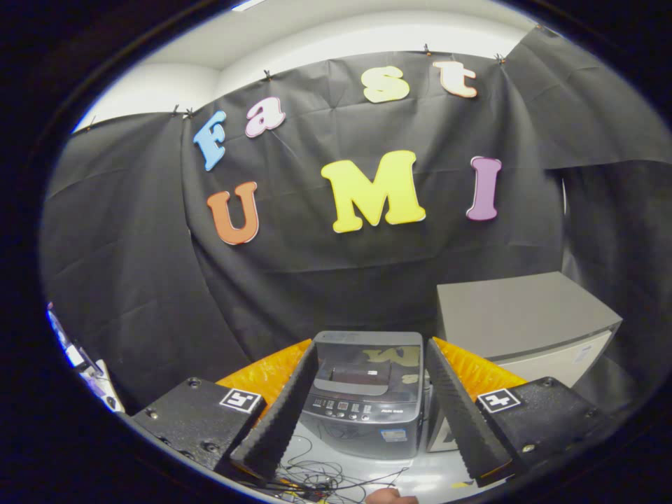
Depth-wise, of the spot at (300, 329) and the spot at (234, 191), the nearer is the spot at (234, 191).
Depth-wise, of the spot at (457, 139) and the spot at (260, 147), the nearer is the spot at (457, 139).
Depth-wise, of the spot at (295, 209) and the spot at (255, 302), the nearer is the spot at (295, 209).
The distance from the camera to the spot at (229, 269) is 1.06 m.
